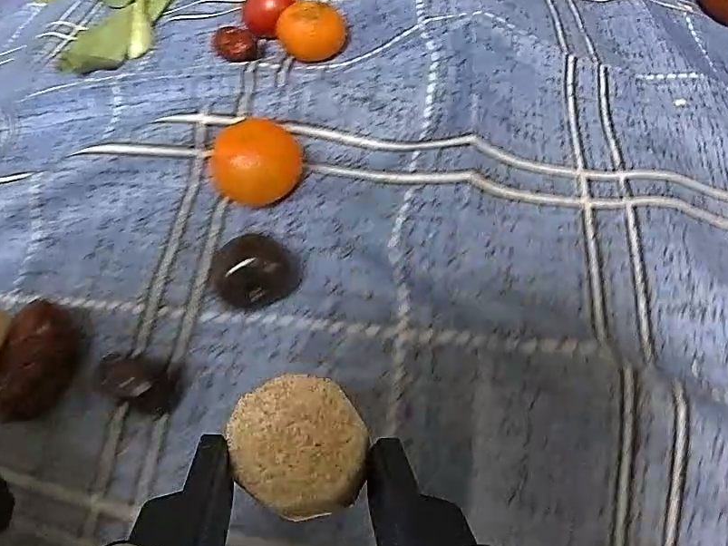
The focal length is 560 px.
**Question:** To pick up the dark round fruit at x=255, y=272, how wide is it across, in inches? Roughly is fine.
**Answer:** 1

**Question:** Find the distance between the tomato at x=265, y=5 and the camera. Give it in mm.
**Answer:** 248

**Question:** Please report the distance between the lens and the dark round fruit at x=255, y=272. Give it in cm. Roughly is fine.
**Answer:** 17

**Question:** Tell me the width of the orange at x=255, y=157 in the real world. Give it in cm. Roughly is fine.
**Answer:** 3

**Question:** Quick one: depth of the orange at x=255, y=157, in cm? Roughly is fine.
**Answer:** 19

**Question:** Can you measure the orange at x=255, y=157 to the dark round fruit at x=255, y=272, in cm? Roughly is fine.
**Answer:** 5

